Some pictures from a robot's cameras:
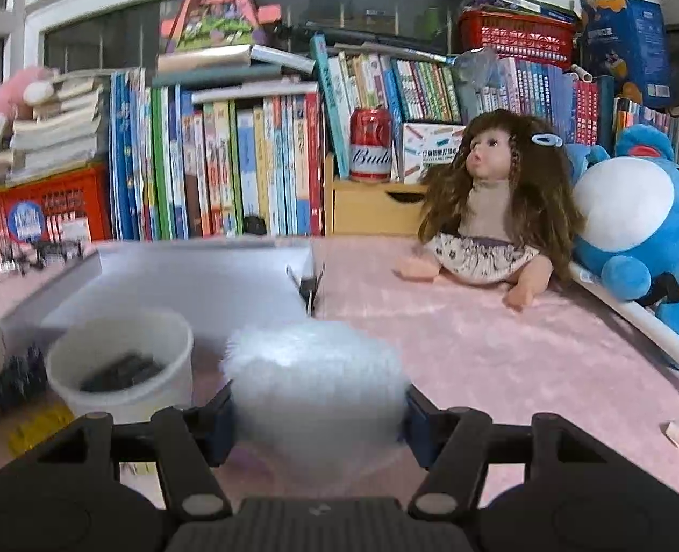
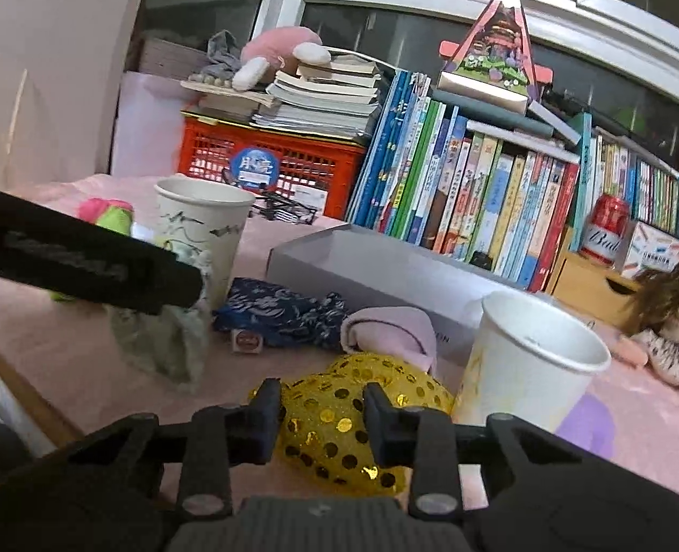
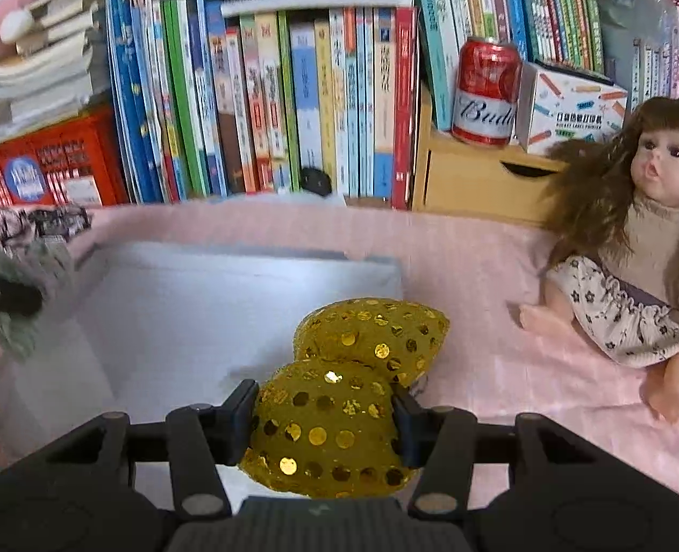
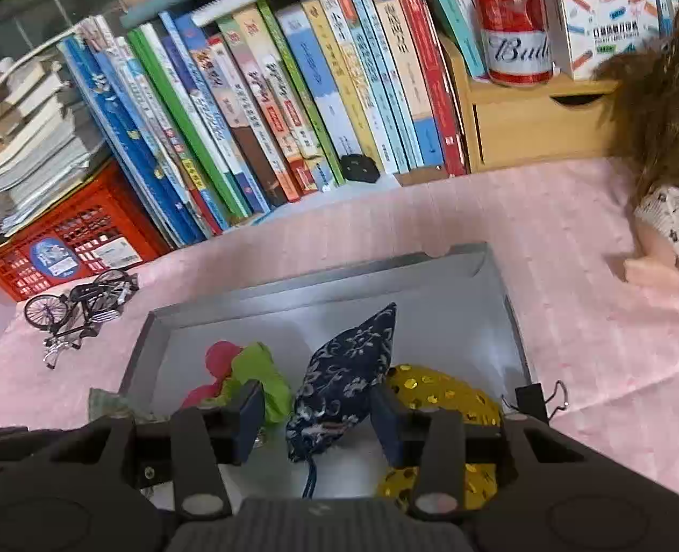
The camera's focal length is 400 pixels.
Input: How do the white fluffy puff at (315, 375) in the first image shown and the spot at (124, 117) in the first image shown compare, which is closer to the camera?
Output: The white fluffy puff at (315, 375) in the first image shown.
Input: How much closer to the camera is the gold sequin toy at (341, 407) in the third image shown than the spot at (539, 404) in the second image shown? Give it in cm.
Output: 4.7 cm.
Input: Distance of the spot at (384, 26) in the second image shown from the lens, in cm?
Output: 86.7 cm.
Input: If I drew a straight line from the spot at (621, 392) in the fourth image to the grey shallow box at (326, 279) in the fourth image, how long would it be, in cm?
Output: 23.1 cm.
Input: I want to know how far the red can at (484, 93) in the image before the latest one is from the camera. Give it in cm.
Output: 35.0 cm.
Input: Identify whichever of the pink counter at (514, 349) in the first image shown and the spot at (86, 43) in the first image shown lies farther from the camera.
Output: The spot at (86, 43) in the first image shown.
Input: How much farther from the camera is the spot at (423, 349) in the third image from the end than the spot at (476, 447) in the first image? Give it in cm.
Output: 17.3 cm.
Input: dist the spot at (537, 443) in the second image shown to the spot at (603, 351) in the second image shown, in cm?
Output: 13.1 cm.
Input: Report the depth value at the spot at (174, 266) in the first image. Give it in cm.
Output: 48.8 cm.
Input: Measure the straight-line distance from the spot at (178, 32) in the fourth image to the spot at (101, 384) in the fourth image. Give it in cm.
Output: 36.1 cm.
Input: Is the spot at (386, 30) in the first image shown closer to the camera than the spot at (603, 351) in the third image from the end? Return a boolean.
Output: False
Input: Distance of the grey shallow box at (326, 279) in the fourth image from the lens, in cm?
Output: 31.3 cm.
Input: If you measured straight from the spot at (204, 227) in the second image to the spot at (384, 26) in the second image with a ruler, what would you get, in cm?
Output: 88.1 cm.
